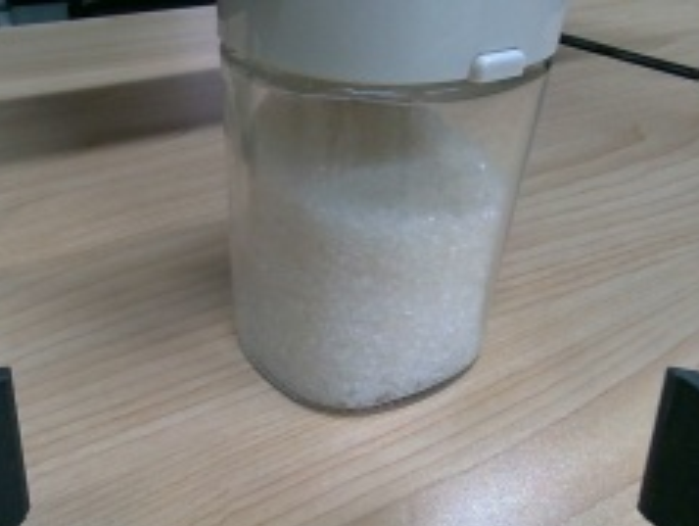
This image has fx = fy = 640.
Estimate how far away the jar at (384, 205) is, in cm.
18.4
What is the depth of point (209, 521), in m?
0.171
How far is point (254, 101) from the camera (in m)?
0.163
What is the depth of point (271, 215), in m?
0.178
